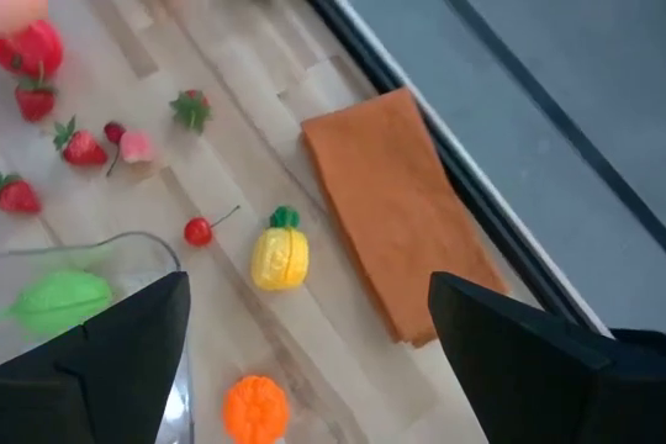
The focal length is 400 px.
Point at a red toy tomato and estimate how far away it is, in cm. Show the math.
Pixel: (28, 49)
Opposite edges: (0, 64), (61, 42)
Span in the image = √((61 − 0)² + (64 − 42)²) = 65 px
Actual span ≈ 5.7 cm
Distance = focal length × actual span / span in the image = 400 × 5.7 / 65 = 35.1 cm
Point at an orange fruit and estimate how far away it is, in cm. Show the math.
Pixel: (255, 412)
Opposite edges: (223, 410), (287, 410)
Span in the image = 287 − 223 = 64 px
Actual span ≈ 4.9 cm
Distance = focal length × actual span / span in the image = 400 × 4.9 / 64 = 30.6 cm
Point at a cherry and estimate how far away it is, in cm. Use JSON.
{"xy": [199, 230], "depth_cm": 35.3}
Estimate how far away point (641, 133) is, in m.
1.558
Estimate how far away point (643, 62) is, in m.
1.644
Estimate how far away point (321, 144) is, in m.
0.385
